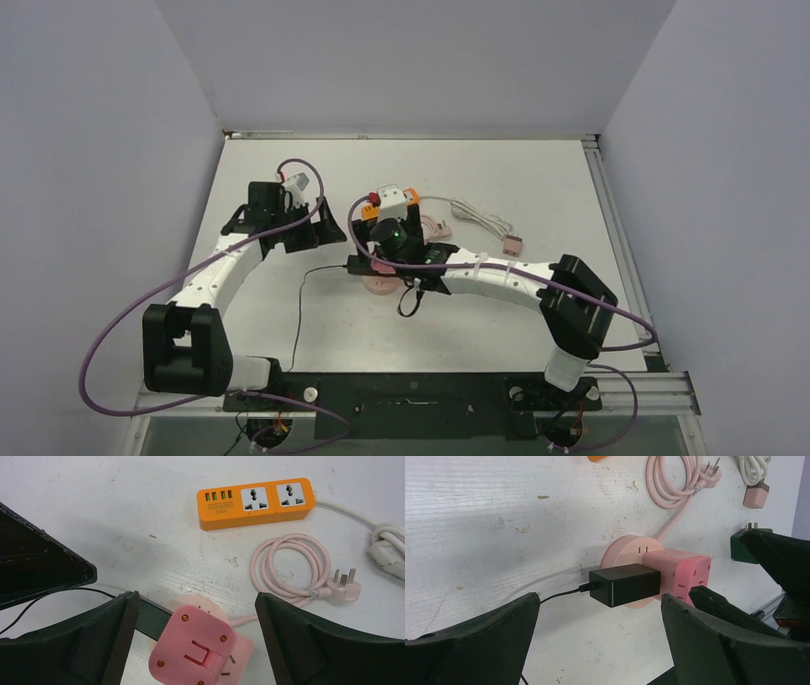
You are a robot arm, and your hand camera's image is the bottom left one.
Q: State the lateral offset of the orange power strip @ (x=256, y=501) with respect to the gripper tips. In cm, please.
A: right by 7.8 centimetres
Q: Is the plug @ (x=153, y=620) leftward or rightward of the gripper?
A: left
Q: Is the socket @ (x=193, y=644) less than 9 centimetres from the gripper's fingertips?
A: yep
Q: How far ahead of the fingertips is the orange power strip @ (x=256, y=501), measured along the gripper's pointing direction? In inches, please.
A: ~6.6 inches
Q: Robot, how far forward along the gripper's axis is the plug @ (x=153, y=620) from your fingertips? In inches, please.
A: ~0.5 inches
